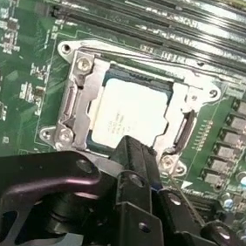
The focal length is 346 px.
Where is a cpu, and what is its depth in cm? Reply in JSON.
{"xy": [128, 115], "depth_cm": 21.6}
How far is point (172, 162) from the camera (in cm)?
23.4
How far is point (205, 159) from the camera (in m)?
0.240
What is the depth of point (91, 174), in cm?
11.0
